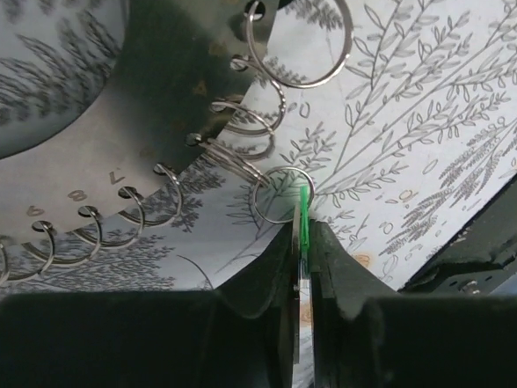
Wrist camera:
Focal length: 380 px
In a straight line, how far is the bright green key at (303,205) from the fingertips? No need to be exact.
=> Looks like 2 centimeters.
